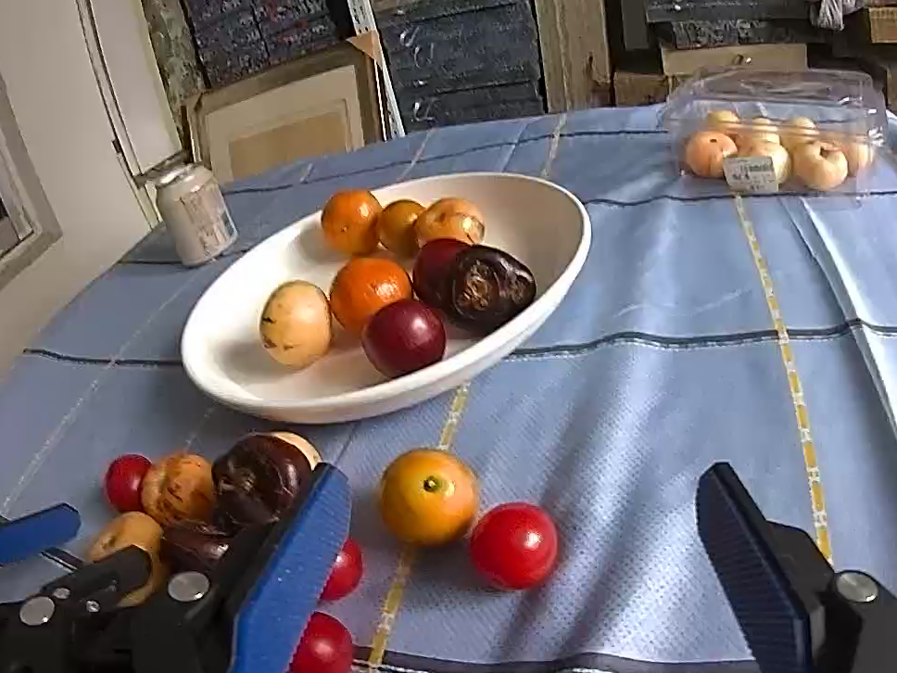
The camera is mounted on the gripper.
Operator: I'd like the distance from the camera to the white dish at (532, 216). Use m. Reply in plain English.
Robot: The estimated depth of the white dish at (532, 216) from the camera is 0.375 m.
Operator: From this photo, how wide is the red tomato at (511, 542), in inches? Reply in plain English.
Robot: The physical width of the red tomato at (511, 542) comes out to 1.2 in.
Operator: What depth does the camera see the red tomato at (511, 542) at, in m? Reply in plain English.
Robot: Along the camera's viewing axis, the red tomato at (511, 542) is 0.177 m out.
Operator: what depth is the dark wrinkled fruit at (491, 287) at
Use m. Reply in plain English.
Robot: The dark wrinkled fruit at (491, 287) has a depth from the camera of 0.283 m.
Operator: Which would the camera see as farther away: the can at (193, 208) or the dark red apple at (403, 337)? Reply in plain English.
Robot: Comparing the can at (193, 208) with the dark red apple at (403, 337), the object at greater depth is the can.
